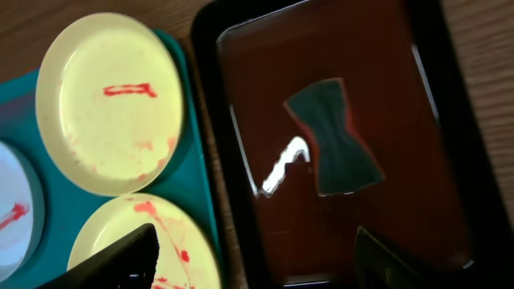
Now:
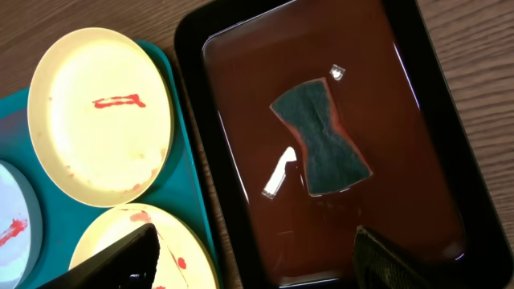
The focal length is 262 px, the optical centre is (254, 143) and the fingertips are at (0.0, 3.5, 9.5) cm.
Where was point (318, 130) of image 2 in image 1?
[333, 131]
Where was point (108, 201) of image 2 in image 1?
[112, 189]
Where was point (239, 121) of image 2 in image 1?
[252, 117]
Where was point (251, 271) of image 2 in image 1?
[255, 268]
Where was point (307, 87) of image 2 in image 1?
[323, 86]
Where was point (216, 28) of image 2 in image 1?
[232, 21]
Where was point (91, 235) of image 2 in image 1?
[94, 224]
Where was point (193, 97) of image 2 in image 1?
[207, 89]
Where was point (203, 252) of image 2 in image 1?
[207, 245]
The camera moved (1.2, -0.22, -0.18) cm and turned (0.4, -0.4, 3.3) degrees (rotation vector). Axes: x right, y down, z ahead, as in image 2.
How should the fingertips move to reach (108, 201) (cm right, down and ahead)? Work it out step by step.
Same point in image 1: (112, 189)
Lens distortion: small
Without the rotation = (112, 189) rotated by (-0.4, 0.4, -3.3) degrees = (117, 199)
Shift in x = 117 - 108 = 9 px, too small to triangulate
Depth: about 28.2 cm
Right of the camera: about -16.0 cm
Down from the camera: about 6.3 cm
From the fingertips = (right, down, depth) - fingertips = (-16.0, 6.3, 28.2) - (0.0, 3.5, 9.5) = (-16.0, 2.8, 18.7) cm
Would the fingertips close on that exact spot? no
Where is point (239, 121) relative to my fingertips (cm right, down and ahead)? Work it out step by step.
Same point in image 1: (252, 117)
Lens distortion: small
Without the rotation = (252, 117) rotated by (-0.4, 0.4, -3.3) degrees = (252, 119)
Shift in x = 252 - 239 = 13 px
Pixels from centre = 252 - 254 = -2 px
Depth = (focal length * move right - pixels from centre * move ahead) / shift = (262 * 1.2 - (-2) * (-0.18)) / 13 = (314.4 - 0.36) / 13 = 314.04 / 13 = 24.2 cm
Right of the camera = (x - centre x) * depth / focal length = (239 - 254) * 24.2 / 262 = -1.4 cm
Down from the camera = (y - centre y) * depth / focal length = (121 - 143) * 24.2 / 262 = -2.0 cm
From the fingertips = (right, down, depth) - fingertips = (-1.4, -2.0, 24.2) - (0.0, 3.5, 9.5) = (-1.4, -5.5, 14.7) cm
Would the fingertips close on that exact spot? no
